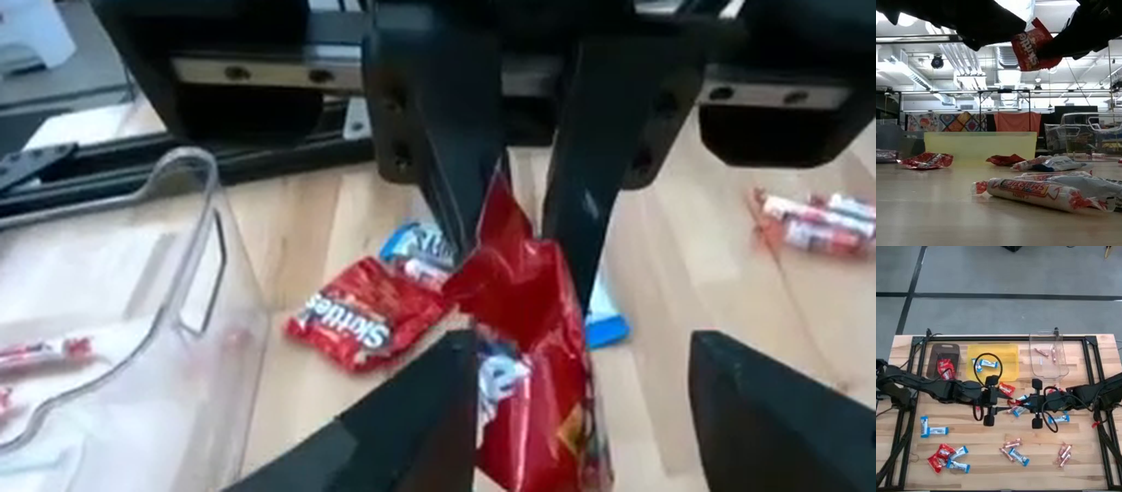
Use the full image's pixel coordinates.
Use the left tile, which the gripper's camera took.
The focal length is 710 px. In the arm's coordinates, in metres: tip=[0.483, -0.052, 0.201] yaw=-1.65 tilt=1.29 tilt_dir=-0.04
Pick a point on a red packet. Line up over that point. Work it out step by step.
Red packet: at (366, 305)
Where the gripper would land: (591, 388)
Error right in the image ≈ -0.126 m
Error up in the image ≈ 0.227 m
Image right, in the arm's axes = (cos(yaw), sin(yaw)) = (cos(-1.65), sin(-1.65)) = (-0.079, -0.997)
Image up, in the arm's axes = (-sin(yaw), cos(yaw)) = (0.997, -0.079)
Move = error right × image right + error up × image up = -0.126 × (-0.079, -0.997) + 0.227 × (0.997, -0.079) = (0.236, 0.108) m
Target = tip + move = (0.483, -0.052) + (0.236, 0.108) = (0.719, 0.056) m
Length of the move = √(0.236² + 0.108²) = 0.260 m
Lined up before moving (within 0.02 m)? 0.260 ≥ 0.02, so no
